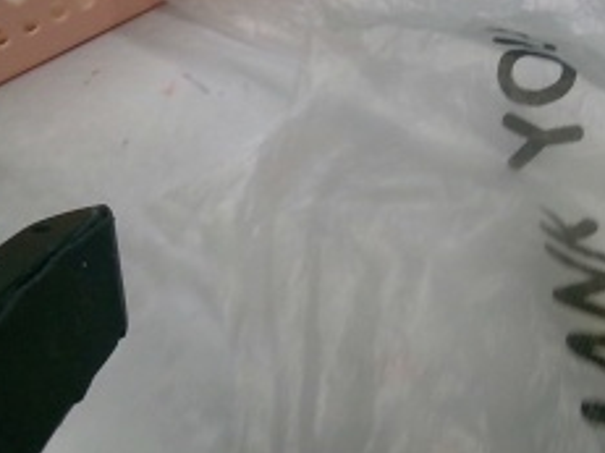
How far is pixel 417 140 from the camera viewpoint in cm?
22.8

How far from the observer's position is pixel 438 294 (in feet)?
0.60

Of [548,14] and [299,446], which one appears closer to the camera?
[299,446]

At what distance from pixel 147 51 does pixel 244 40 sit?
50mm

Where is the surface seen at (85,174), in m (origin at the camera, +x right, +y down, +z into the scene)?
(-0.088, -0.022, 0.239)

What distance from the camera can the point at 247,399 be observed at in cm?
17.0

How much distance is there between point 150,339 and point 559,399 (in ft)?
0.41

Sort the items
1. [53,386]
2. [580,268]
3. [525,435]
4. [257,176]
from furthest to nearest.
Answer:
[257,176]
[580,268]
[525,435]
[53,386]

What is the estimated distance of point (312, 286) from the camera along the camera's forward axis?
191mm

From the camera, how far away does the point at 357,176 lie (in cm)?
21.9

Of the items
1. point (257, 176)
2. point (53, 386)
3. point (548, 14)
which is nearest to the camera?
point (53, 386)

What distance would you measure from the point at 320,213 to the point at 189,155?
66mm

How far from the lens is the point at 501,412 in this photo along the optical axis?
158mm

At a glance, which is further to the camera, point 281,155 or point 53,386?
point 281,155

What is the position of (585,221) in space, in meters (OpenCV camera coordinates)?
(0.101, -0.002, 0.194)

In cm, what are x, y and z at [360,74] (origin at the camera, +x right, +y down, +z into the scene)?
(2.7, -7.0, 25.8)

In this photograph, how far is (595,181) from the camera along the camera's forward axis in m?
0.20

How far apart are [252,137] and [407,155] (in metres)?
0.07

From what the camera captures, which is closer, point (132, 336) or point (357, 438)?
point (357, 438)

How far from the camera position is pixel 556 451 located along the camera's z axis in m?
0.15

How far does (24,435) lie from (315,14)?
0.852 feet

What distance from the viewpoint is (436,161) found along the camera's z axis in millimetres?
220
